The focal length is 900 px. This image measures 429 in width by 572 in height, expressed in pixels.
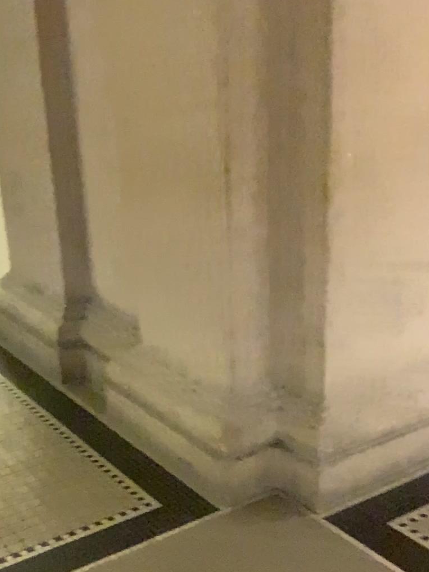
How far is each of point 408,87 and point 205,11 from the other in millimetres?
578

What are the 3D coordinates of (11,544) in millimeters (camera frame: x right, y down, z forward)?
(-543, 689, 2333)

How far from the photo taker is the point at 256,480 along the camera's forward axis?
2511 millimetres

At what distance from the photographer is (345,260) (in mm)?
2434

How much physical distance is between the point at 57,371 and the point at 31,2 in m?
1.28

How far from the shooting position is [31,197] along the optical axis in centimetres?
332

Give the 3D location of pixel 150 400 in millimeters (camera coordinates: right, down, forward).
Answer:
(-198, 356, 2763)

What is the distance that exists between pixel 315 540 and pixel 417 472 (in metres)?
0.47

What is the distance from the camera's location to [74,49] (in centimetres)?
301

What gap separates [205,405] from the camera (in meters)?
2.54

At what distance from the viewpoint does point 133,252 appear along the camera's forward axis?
2.85 meters

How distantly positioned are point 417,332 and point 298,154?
685 mm

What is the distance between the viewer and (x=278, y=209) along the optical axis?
2463 millimetres

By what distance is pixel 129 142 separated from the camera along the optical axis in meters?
2.73

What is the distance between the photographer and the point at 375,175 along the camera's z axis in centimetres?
242

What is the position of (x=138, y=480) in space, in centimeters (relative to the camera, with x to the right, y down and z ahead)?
(-23, 58, 264)
